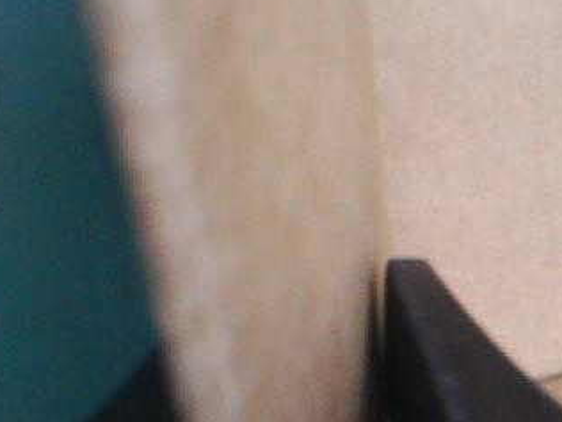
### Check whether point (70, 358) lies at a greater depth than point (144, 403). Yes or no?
Yes.

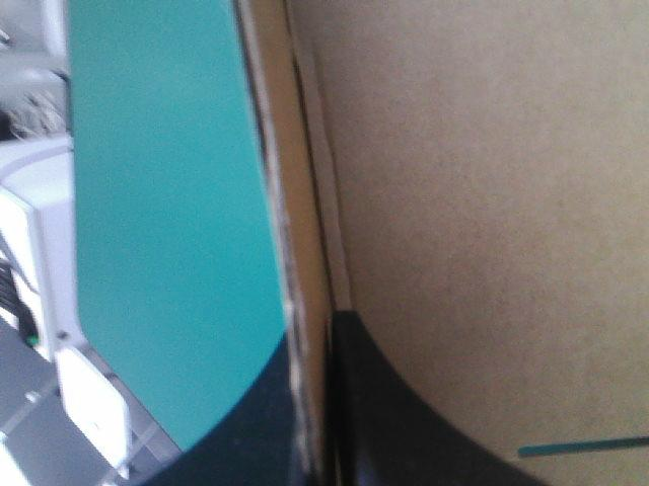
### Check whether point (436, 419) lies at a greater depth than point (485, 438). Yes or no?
No.

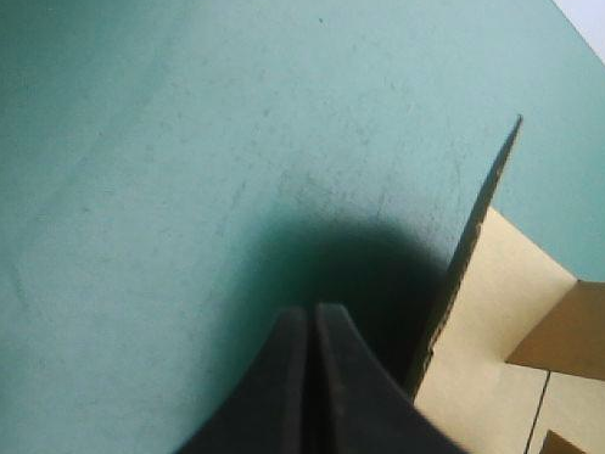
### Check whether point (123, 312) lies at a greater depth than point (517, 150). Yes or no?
No.

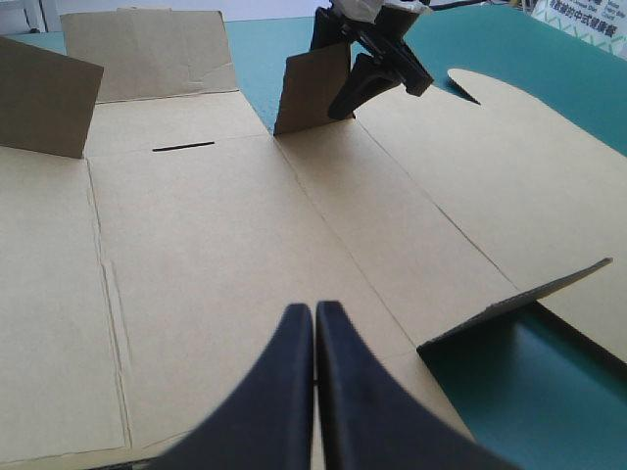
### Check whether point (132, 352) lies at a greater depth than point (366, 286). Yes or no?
No.

